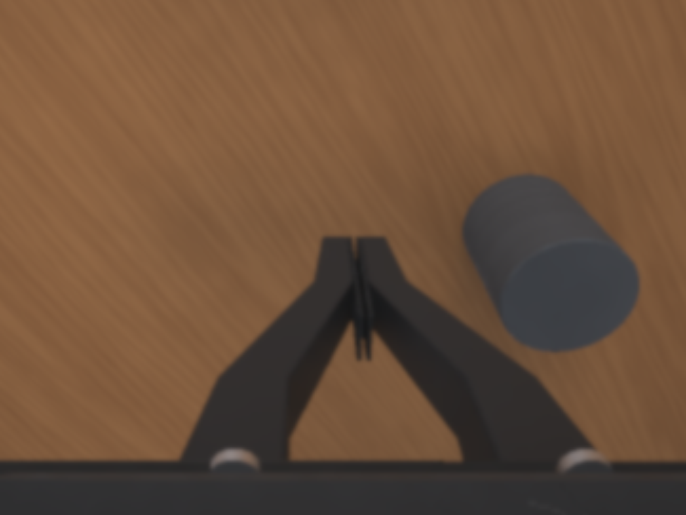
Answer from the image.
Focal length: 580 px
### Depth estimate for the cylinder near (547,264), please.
126 mm

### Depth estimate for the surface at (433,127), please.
142 mm

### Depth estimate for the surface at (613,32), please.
133 mm

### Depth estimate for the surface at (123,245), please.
155 mm

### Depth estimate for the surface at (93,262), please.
157 mm

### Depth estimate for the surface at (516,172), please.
150 mm

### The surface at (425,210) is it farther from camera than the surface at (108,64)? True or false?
true

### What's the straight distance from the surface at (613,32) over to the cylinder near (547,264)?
57 mm

